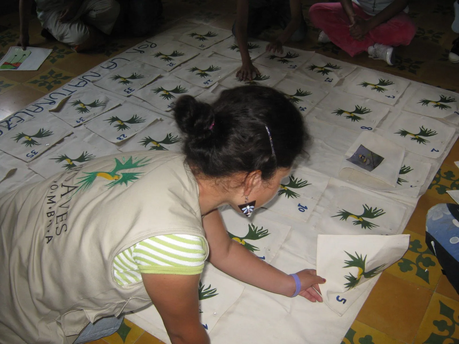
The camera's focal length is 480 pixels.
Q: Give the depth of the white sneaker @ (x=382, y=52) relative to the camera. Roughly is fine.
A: roughly 8 ft
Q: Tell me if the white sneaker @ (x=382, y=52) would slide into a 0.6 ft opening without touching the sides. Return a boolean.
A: true
